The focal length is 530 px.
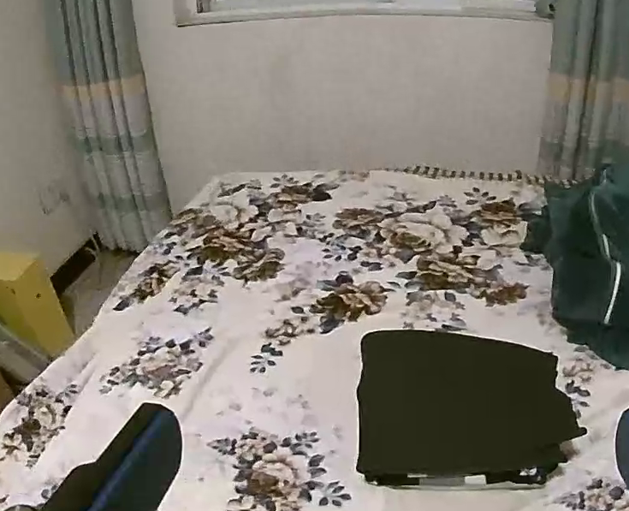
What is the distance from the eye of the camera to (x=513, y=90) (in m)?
1.411

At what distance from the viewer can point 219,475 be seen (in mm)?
725

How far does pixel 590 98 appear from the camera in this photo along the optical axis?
126.7 centimetres

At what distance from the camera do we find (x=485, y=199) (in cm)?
127.0

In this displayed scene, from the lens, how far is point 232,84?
66.53 inches

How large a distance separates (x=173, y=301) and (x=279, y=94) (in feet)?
2.871

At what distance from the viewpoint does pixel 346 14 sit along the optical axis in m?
1.460

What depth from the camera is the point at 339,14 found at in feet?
4.811

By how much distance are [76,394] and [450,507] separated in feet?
2.228

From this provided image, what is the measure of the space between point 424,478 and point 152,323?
0.627 metres

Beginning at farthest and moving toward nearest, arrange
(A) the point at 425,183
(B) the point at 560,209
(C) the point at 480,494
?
(A) the point at 425,183 > (B) the point at 560,209 > (C) the point at 480,494

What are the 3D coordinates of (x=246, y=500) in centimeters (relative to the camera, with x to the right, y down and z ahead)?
(-10.9, 35.0, 68.6)

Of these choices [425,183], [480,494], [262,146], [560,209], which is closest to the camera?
[480,494]

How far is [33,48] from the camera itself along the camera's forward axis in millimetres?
1580

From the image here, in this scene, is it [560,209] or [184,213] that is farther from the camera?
[184,213]

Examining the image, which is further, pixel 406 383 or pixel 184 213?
pixel 184 213

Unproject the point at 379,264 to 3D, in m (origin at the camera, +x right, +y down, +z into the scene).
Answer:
(0.139, 0.018, 1.103)

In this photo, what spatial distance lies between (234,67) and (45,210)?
36.61 inches

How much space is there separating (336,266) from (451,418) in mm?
504

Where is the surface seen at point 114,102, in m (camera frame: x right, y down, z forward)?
(-0.737, -0.537, 1.714)

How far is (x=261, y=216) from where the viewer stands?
131.9 cm

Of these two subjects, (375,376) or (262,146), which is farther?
(262,146)

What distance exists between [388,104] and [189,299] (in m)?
0.896
